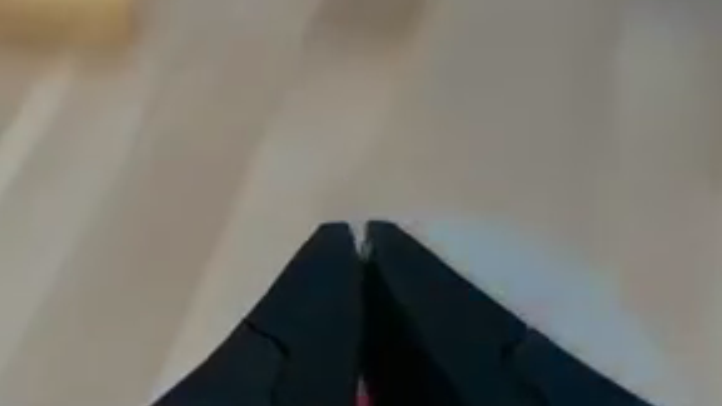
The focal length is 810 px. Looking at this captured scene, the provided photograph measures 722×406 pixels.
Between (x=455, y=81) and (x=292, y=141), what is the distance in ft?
0.279

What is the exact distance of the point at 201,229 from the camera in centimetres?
30.5

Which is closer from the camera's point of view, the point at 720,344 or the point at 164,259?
the point at 164,259

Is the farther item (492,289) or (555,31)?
(555,31)

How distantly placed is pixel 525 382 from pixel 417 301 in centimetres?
1.7

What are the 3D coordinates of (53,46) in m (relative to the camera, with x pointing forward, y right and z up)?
(0.329, -0.131, 0.066)

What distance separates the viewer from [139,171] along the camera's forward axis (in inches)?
12.22

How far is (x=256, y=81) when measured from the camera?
344mm

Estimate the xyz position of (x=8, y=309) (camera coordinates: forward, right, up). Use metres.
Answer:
(0.272, -0.121, -0.037)

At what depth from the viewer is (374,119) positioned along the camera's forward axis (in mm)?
349

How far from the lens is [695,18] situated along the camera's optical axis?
42.7 centimetres

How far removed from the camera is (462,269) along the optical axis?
1.061 feet

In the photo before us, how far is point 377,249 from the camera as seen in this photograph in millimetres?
96

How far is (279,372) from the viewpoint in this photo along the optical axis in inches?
2.62

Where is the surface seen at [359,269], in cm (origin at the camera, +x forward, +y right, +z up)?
(9.0, 0.0, -0.7)

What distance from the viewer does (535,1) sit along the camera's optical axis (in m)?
0.408

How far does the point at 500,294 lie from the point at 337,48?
129 millimetres

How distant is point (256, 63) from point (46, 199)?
0.354ft

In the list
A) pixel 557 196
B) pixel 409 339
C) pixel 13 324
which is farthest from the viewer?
pixel 557 196

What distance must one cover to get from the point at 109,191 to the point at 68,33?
79 mm

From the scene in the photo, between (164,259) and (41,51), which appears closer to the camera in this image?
(164,259)

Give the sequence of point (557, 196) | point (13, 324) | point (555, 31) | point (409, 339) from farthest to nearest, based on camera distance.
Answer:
point (555, 31), point (557, 196), point (13, 324), point (409, 339)

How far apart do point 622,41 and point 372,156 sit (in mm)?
153
